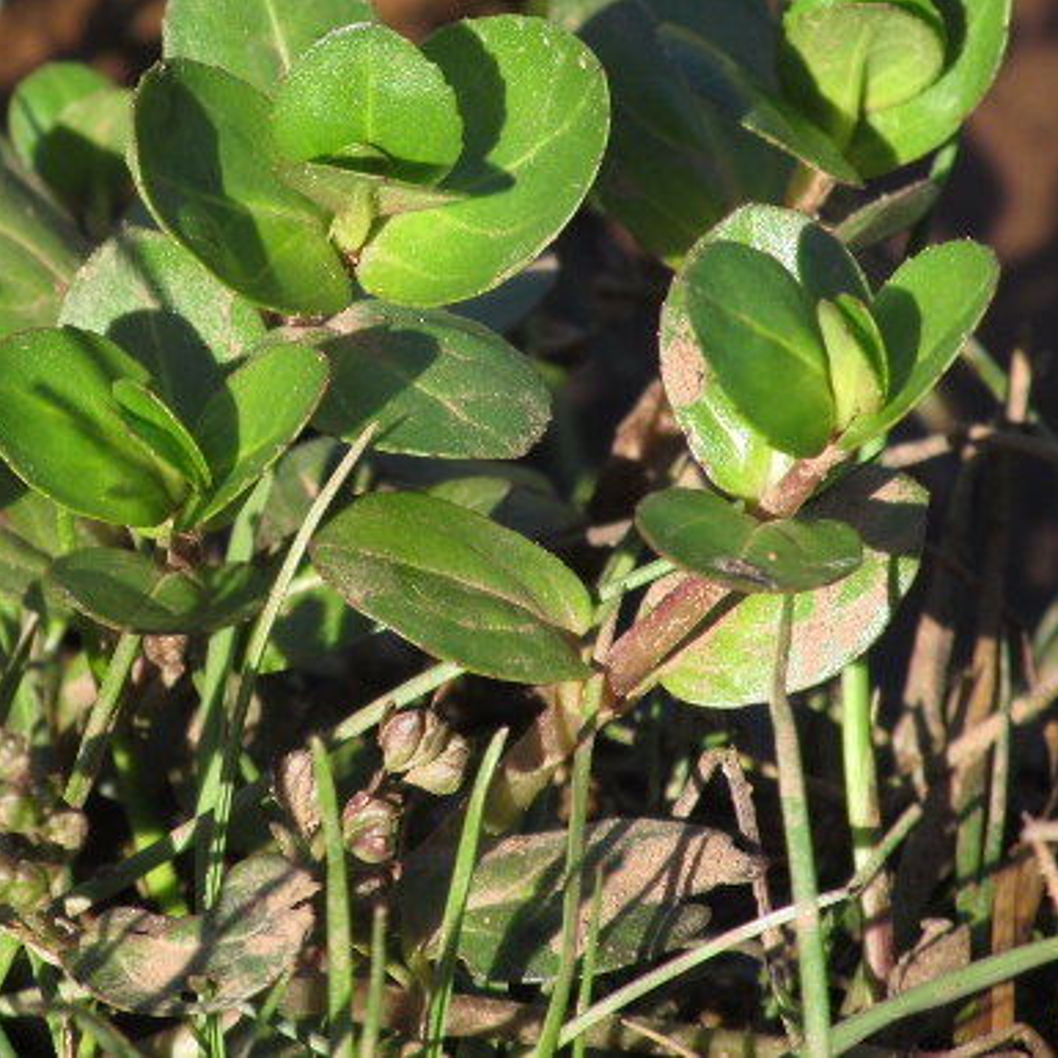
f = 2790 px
camera range to the leaf pair at (353, 136)	26.2 cm
